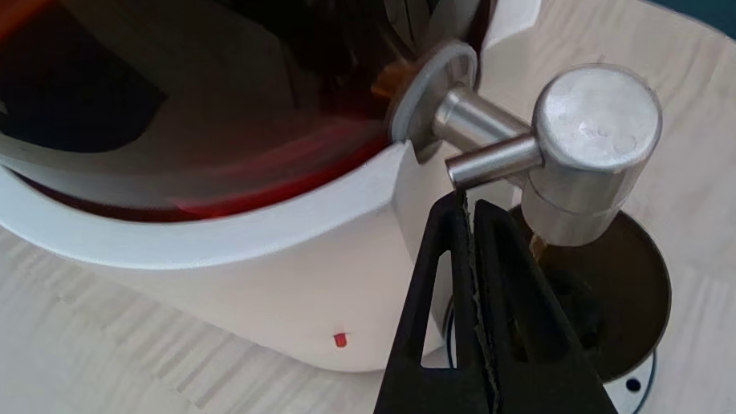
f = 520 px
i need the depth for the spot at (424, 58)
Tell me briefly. Seen from the camera, the spot at (424, 58) lies at a depth of 13.3 cm.
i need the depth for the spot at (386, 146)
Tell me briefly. Seen from the camera, the spot at (386, 146) lies at a depth of 14.3 cm.
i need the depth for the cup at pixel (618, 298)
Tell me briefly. Seen from the camera, the cup at pixel (618, 298) lies at a depth of 18.4 cm.
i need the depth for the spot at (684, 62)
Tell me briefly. Seen from the camera, the spot at (684, 62) lies at a depth of 39.6 cm.
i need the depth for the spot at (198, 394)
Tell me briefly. Seen from the camera, the spot at (198, 394) lies at a depth of 36.9 cm.
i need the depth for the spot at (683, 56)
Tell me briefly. Seen from the camera, the spot at (683, 56) lies at a depth of 39.8 cm.
